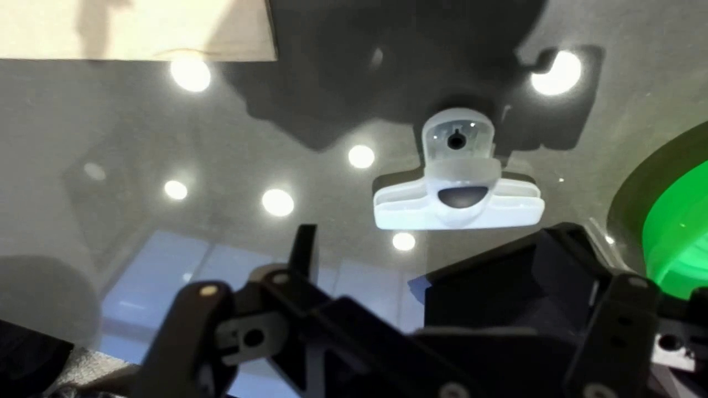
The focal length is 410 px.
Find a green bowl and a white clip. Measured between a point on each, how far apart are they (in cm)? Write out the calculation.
Green bowl: pixel (664, 232), depth ≈ 18.5 cm
White clip: pixel (459, 174), depth ≈ 17.3 cm
Offset in the image plane ≈ 9.9 cm
Depth offset = 18.5 − 17.3 = 1.2 cm
Total distance = √(offset in the image plane² + depth offset²) = √(9.9² + 1.2²) = 10.0 cm
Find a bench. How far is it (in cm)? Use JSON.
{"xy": [332, 209], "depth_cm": 25.2}
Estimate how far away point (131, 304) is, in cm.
37.3
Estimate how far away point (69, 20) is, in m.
0.20
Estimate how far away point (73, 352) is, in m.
0.52
